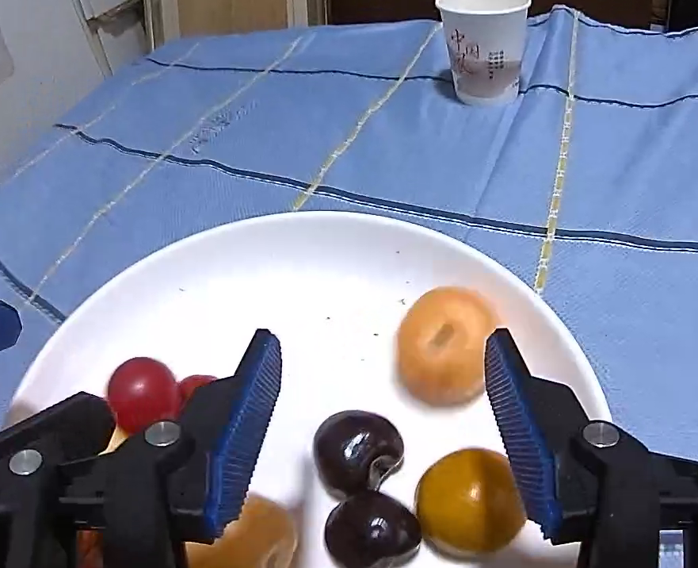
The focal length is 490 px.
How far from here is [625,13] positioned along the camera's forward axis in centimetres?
88.6

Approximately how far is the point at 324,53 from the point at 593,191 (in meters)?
0.332

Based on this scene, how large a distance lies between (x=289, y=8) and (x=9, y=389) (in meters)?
1.199

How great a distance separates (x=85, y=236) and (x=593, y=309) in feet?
1.124

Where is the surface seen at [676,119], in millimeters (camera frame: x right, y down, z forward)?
(249, -118, 295)

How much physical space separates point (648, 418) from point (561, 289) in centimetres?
8.2

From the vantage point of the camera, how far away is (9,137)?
1.095 meters

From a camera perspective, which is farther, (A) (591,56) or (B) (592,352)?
(A) (591,56)

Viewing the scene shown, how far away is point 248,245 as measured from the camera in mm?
247

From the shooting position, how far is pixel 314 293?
0.241 metres

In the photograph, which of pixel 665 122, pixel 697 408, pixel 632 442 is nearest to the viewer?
pixel 632 442

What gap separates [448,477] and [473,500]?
11mm

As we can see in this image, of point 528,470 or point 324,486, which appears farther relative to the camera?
point 324,486

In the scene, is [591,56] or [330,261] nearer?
[330,261]

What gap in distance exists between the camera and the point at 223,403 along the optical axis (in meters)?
0.093

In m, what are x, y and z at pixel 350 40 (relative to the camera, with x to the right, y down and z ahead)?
(-0.001, -0.263, 0.486)

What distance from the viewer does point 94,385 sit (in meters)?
0.221

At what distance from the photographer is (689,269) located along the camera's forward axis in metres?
0.217

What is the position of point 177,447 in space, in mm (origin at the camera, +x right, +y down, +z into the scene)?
(-30, 29, 78)

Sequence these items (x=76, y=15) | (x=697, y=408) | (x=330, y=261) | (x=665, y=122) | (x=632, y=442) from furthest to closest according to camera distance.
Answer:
(x=76, y=15), (x=665, y=122), (x=330, y=261), (x=697, y=408), (x=632, y=442)

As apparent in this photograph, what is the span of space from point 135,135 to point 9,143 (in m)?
1.040

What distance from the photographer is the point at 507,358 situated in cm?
10.5

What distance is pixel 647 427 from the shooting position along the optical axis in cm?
17.3
